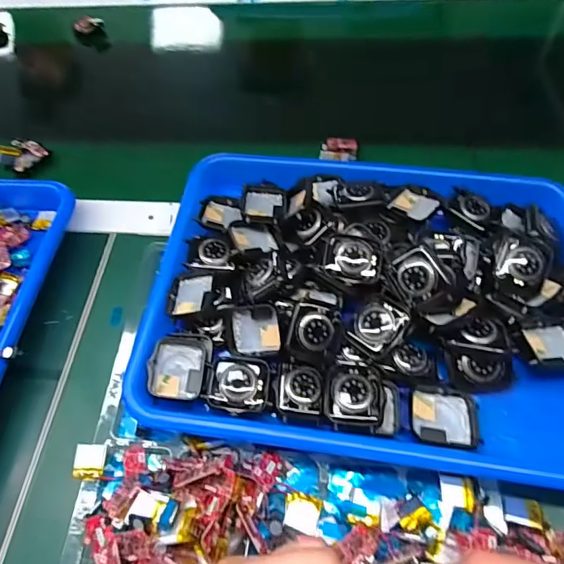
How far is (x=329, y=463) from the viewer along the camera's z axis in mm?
304

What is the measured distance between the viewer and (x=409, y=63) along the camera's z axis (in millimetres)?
1020

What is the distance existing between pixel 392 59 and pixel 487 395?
0.926 m

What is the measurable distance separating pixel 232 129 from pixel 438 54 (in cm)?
48.4

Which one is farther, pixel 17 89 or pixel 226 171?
pixel 17 89

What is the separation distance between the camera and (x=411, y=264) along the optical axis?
1.043ft

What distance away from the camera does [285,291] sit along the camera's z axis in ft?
1.082

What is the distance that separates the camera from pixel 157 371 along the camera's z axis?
313mm

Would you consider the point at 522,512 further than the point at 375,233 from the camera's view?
No

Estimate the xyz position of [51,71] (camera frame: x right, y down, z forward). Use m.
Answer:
(-0.683, -0.623, 1.272)

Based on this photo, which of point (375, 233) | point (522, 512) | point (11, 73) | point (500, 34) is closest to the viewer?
point (522, 512)

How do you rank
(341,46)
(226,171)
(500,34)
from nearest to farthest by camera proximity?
1. (226,171)
2. (500,34)
3. (341,46)

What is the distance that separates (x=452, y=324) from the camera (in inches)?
12.40

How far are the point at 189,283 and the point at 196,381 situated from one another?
77 mm

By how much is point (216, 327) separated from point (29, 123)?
129.7 centimetres

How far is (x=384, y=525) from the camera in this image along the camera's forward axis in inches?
11.01

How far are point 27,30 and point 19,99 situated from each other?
19.3 centimetres

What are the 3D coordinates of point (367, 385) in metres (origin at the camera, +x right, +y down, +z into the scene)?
(0.054, 0.065, 0.303)

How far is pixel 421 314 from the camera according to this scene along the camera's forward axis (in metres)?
0.316

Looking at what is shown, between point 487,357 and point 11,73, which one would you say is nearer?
point 487,357

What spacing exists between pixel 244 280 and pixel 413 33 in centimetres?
90.6

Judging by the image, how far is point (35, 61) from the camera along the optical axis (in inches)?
48.52

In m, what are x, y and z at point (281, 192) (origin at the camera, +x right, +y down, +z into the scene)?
(-0.001, -0.078, 0.387)
